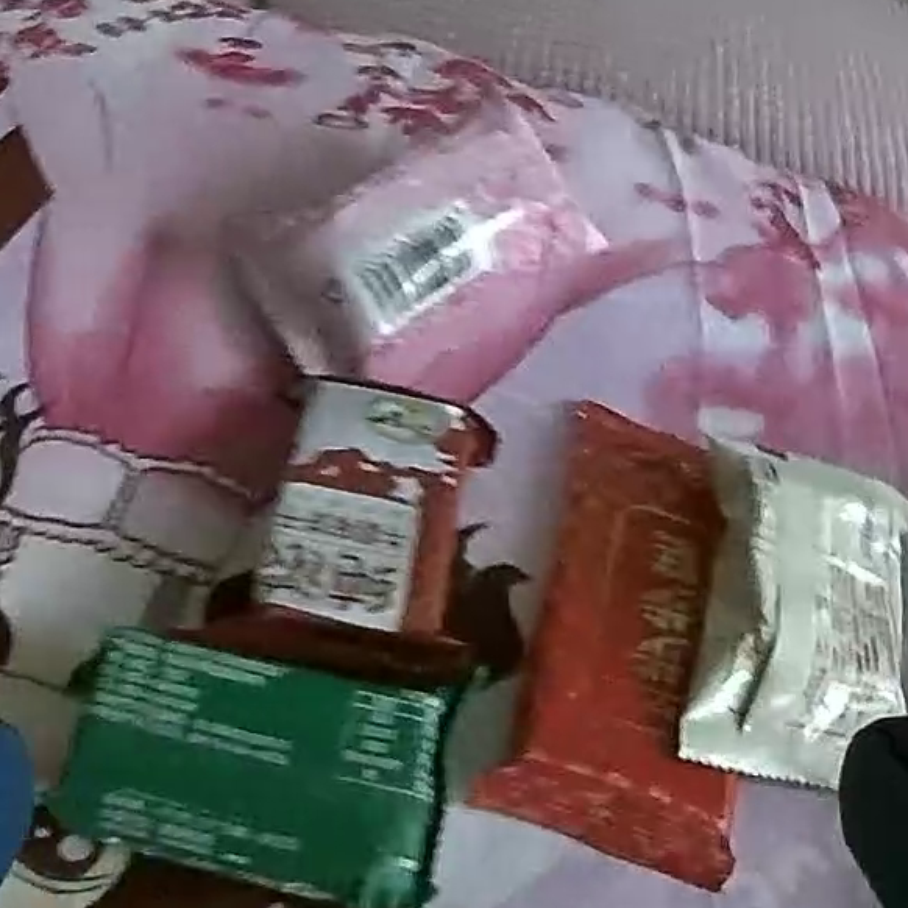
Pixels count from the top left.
Operator: The gripper's maximum opening is 4 inches. Is the dark red pack @ column 373, row 518 too wide to go between the fingers? Return a boolean.
Robot: false
Operator: Considering only horizontal position, should the long red pack @ column 631, row 643 be moved right or left to be centred in the frame?
Robot: left
Operator: Which way must the pink pack @ column 420, row 253 move to reach the long red pack @ column 631, row 643, left or right?
Robot: right
Operator: Is the dark red pack @ column 373, row 518 found to the left or right of the white pack @ column 810, row 612 in this wrist-cam image?
Robot: left
Operator: In terms of the image's left and right, which way does the green pack @ column 264, row 768 go to reach the long red pack @ column 631, row 643?
Robot: right
Operator: To drag the green pack @ column 264, row 768 across to the dark red pack @ column 373, row 518, does it go up or down in the image?
Robot: up
